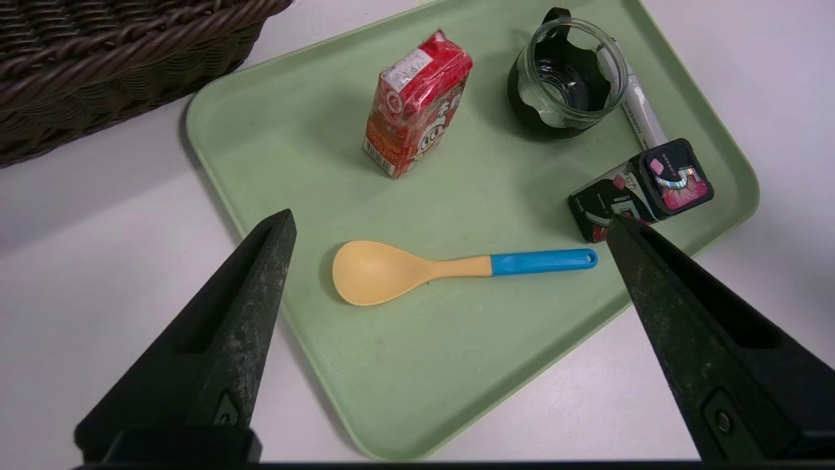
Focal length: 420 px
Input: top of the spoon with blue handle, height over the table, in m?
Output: 0.020 m
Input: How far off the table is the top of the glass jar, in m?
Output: 0.052 m
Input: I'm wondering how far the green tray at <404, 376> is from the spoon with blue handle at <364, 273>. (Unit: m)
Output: 0.069 m
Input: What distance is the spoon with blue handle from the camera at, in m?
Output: 0.265 m
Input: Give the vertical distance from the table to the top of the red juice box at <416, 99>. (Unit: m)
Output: 0.095 m
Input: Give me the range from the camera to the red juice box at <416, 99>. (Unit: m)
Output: 0.208 m
